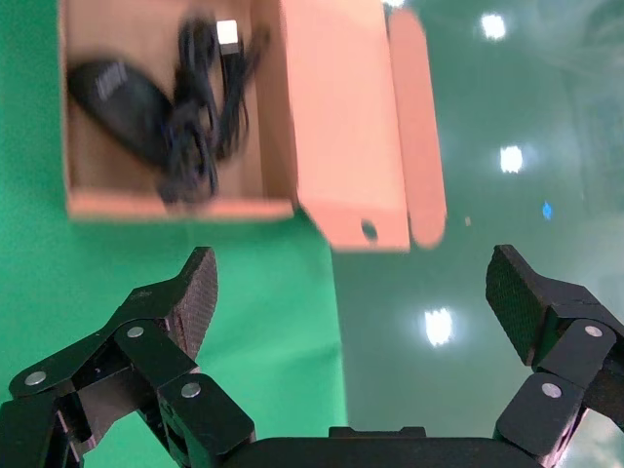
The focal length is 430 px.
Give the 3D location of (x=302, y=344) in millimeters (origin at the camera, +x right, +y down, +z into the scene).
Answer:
(-9, 106, 407)

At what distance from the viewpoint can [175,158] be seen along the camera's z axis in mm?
321

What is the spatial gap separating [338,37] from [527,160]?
1.345 ft

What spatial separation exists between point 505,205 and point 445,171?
0.139m

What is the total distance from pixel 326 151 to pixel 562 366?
1.152 feet

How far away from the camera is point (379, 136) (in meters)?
0.471

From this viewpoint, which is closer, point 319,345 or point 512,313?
point 512,313

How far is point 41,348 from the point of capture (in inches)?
11.71

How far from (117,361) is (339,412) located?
36.1 centimetres

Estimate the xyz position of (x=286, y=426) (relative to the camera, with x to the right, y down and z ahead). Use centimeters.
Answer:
(-2.4, 17.7, 38.7)

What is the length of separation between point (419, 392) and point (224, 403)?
45.0 cm

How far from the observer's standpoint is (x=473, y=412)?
521 millimetres

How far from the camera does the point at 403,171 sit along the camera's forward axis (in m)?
0.503

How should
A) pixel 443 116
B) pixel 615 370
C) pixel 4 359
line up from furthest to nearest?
pixel 443 116
pixel 4 359
pixel 615 370

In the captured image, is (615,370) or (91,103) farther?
(91,103)

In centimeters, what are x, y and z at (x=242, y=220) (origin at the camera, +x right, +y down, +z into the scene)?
(-6.3, -1.2, 39.2)

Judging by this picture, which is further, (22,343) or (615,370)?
(22,343)

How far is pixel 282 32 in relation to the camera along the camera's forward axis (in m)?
0.395

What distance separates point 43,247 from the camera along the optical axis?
12.11 inches

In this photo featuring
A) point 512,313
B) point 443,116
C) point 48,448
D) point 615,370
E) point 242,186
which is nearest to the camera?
point 48,448

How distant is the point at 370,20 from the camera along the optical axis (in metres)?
0.482

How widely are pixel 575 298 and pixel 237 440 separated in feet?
0.307

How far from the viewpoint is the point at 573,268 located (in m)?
0.713
